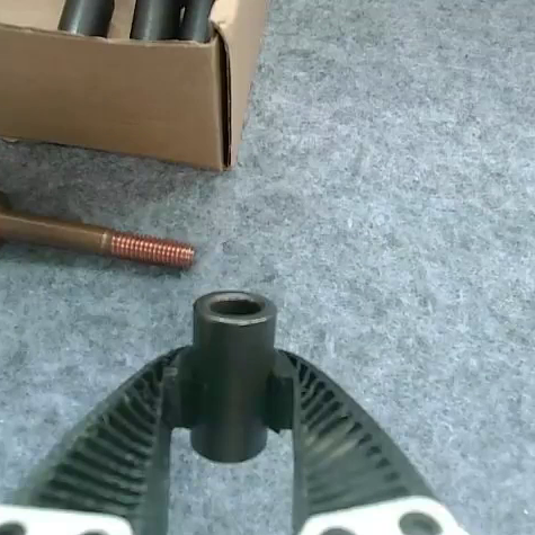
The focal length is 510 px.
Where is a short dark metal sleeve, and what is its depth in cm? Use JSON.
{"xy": [86, 17], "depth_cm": 18.5}
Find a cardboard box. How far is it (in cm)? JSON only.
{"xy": [6, 76], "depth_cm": 15.0}
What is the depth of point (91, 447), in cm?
8.9
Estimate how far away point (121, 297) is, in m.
0.165
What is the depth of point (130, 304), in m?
0.164
